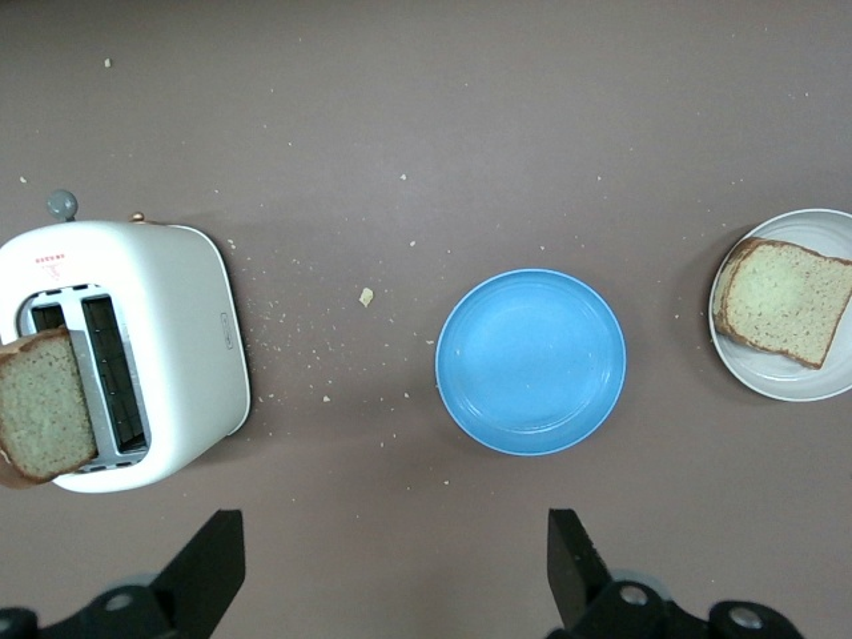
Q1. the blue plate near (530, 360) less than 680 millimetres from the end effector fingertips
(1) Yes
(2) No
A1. (1)

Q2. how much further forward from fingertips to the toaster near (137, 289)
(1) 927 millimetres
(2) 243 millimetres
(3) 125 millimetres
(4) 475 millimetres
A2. (2)

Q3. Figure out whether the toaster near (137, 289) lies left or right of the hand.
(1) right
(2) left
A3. (2)

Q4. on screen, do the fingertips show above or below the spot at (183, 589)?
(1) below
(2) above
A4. (2)

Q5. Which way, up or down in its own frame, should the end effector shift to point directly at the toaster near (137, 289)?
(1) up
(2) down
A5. (1)

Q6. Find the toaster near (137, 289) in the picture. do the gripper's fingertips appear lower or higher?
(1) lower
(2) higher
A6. (1)

